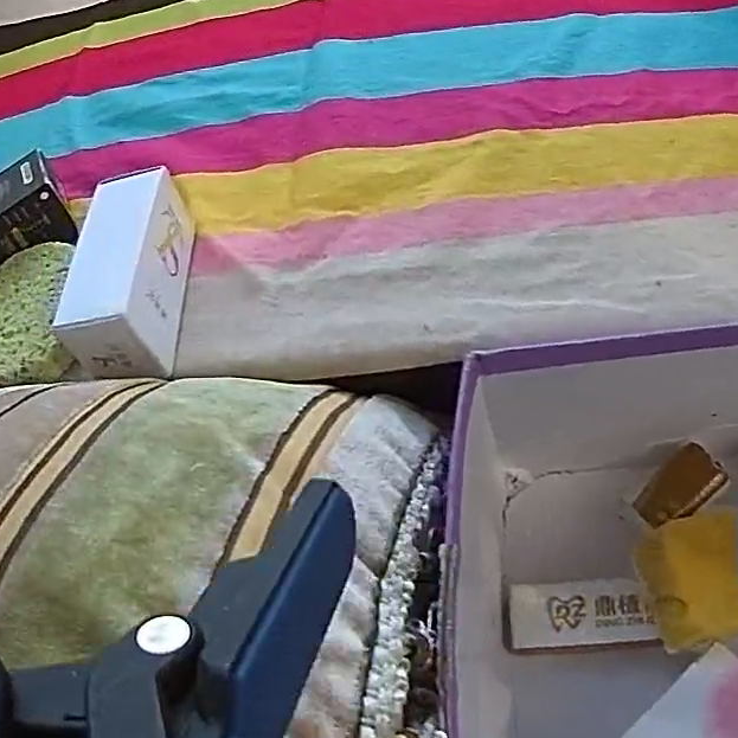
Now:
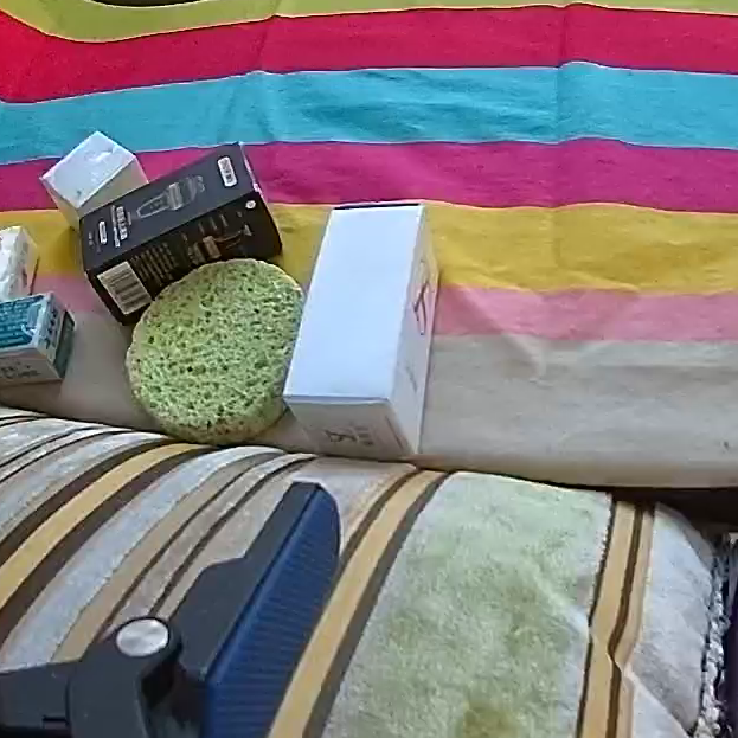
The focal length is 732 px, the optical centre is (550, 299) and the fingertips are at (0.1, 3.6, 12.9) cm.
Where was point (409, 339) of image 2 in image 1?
[151, 273]
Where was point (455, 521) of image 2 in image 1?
[166, 400]
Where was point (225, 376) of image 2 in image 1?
[27, 334]
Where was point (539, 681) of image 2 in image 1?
[202, 502]
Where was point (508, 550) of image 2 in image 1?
[206, 415]
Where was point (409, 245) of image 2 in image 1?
[150, 198]
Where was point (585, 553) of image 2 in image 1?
[276, 418]
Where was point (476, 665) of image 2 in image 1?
[150, 489]
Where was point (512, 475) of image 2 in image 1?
[245, 378]
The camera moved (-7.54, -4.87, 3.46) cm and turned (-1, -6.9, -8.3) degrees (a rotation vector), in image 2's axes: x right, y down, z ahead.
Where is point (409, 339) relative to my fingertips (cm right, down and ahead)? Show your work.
In image 1: (151, 273)
Lens distortion: too large to triangulate
Depth by eye ≈ 24.3 cm
Right of the camera = (x - centre x) · depth / focal length = (409 - 550) · 24.3 / 732 = -4.7 cm
Down from the camera = (y - centre y) · depth / focal length = (339 - 299) · 24.3 / 732 = 1.3 cm
From the fingertips = (right, down, depth) - fingertips = (-4.7, 1.3, 24.3) - (0.1, 3.6, 12.9) = (-4.8, -2.3, 11.4) cm
Would the fingertips close on that exact spot? no
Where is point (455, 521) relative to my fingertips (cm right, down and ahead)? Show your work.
In image 1: (166, 400)
Lens distortion: too large to triangulate
Depth by eye ≈ 19.4 cm
Right of the camera ≈ -2.6 cm
Down from the camera ≈ 6.1 cm
From the fingertips = (right, down, depth) - fingertips = (-2.6, 6.1, 19.4) - (0.1, 3.6, 12.9) = (-2.7, 2.5, 6.5) cm
Would the fingertips close on that exact spot? no
